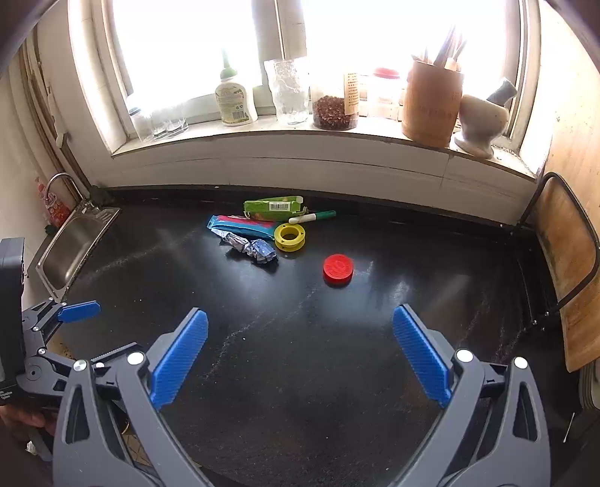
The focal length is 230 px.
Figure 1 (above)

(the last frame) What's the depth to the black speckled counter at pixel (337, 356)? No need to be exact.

Its depth is about 29 cm.

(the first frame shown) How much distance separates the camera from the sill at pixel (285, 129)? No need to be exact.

36 cm, roughly.

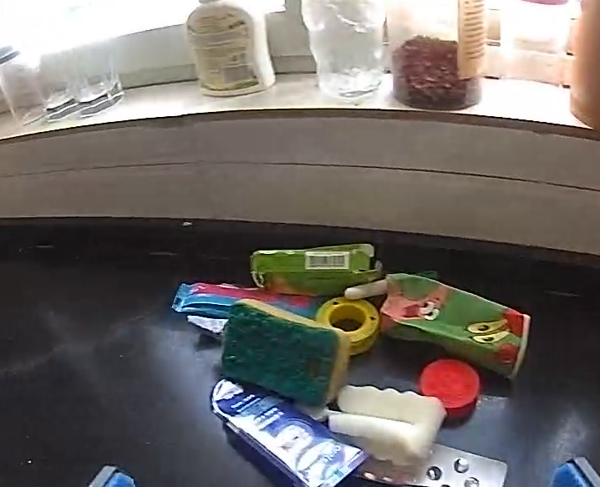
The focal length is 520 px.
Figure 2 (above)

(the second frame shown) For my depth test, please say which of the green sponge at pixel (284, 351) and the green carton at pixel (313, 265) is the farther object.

The green carton, by depth.

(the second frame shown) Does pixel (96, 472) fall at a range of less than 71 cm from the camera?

Yep

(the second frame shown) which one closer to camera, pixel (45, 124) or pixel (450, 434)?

Should be pixel (450, 434).

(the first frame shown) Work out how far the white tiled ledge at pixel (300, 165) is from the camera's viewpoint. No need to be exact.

Around 42 cm.

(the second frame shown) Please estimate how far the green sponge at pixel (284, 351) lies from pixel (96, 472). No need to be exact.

Around 20 cm, point to point.

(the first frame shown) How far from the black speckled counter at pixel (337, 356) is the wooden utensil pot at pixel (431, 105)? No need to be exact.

39 cm or so.

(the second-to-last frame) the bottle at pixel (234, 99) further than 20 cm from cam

Yep

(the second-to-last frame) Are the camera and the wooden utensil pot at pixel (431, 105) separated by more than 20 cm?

Yep

